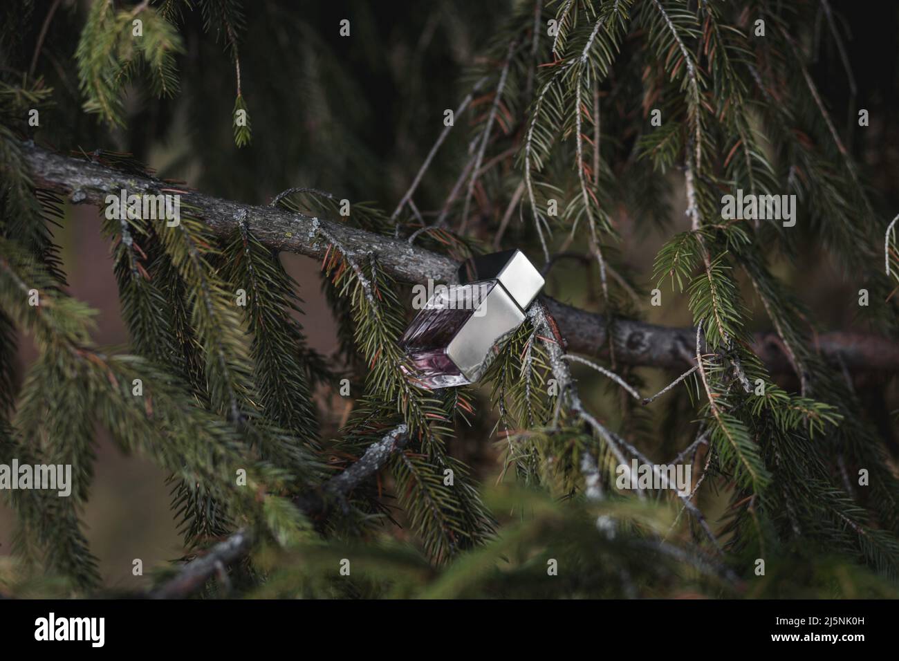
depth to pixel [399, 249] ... 0.562 metres
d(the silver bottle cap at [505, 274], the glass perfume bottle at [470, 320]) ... 0.037 metres
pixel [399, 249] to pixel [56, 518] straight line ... 0.248 metres
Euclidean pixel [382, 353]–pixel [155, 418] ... 0.132 metres
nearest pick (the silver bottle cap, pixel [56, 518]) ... Pixel [56, 518]
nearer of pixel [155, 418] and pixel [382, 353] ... Pixel [155, 418]
